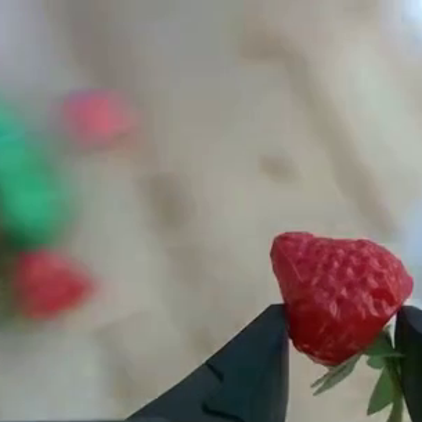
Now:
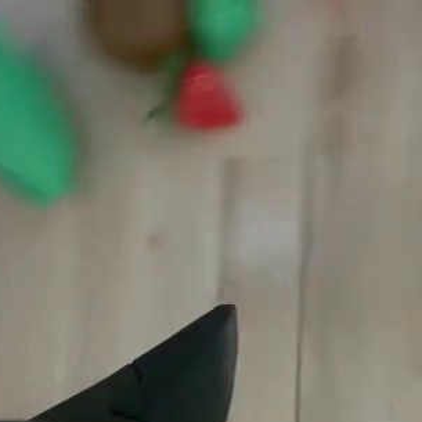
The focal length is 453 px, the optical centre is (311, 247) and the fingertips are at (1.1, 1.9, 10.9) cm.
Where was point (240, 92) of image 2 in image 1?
[85, 262]
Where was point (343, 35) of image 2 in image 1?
[154, 174]
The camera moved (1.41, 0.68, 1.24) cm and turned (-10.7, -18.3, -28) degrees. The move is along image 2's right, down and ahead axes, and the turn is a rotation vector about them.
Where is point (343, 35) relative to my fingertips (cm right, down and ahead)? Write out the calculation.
In image 1: (154, 174)
Lens distortion: small
With the camera's turn undone = (154, 174) rotated by (10.7, 18.3, 28) degrees = (368, 59)
Shift in x = 368 - 343 = 25 px
Pixels from centre = 368 - 311 = 57 px
Depth = (focal length · move right - pixels from centre · move ahead) / shift = (453 · 1.41 - 57 · 1.24) / 25 = (638.73 - 70.68) / 25 = 568.05 / 25 = 22.7 cm
Right of the camera = (x - centre x) · depth / focal length = (343 - 311) · 22.7 / 453 = 1.6 cm
Down from the camera = (y - centre y) · depth / focal length = (35 - 247) · 22.7 / 453 = -10.6 cm
Offset = (right, down, depth) - fingertips = (1.6, -10.6, 22.7) - (1.1, 1.9, 10.9) = (0.5, -12.5, 11.8) cm
Between the fingers? no
